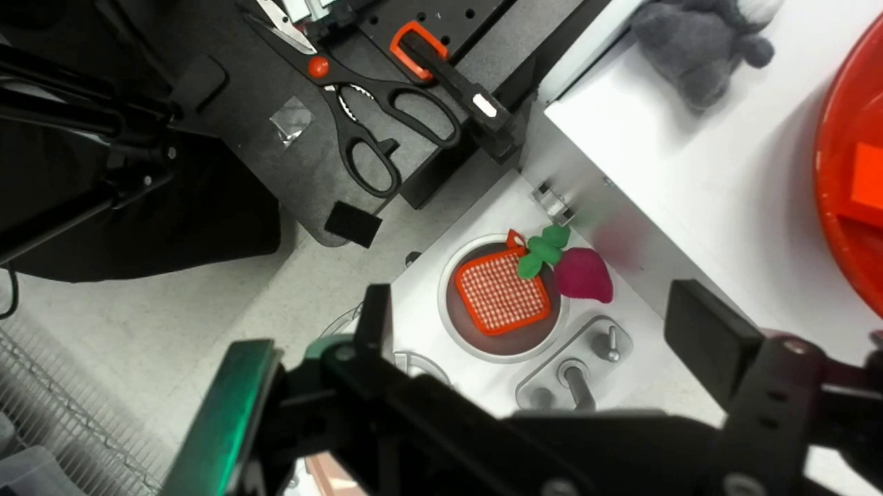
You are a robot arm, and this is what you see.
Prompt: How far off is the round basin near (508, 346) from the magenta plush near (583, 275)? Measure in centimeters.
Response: 13.1

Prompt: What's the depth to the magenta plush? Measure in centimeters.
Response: 59.1

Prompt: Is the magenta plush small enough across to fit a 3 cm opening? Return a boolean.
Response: False

